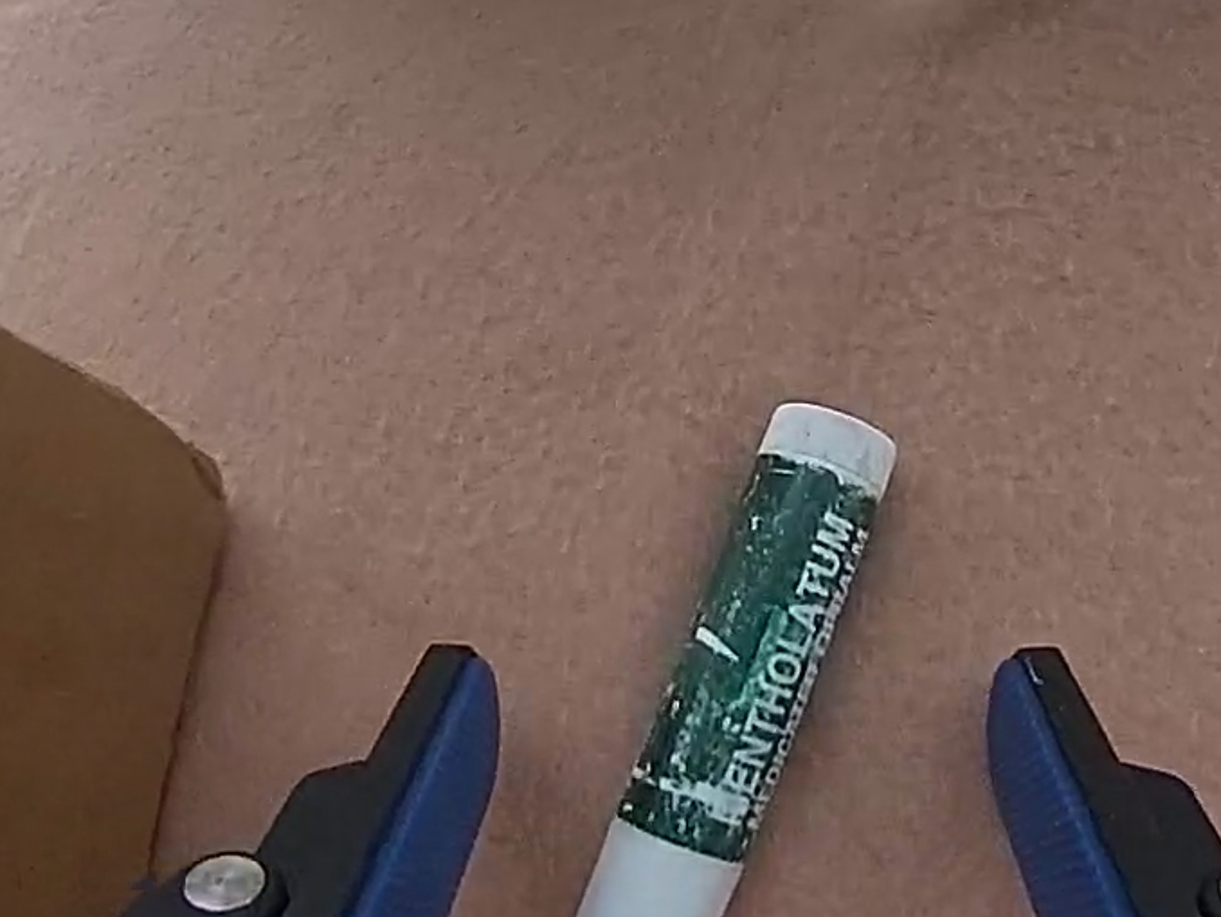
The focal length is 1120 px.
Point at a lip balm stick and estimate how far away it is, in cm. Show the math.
Position in the image: (737, 696)
Edges: (669, 679), (799, 730)
Size in the image = √((799 − 669)² + (730 − 679)²) = 140 px
True size ≈ 1.5 cm
Depth = focal length × true size ÷ size in the image = 1120 × 1.5 ÷ 140 = 12.0 cm
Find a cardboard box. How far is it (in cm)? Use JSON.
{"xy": [27, 543], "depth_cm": 10.7}
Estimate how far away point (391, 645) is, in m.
0.143
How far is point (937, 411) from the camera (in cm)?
14.1
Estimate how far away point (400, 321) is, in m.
0.161
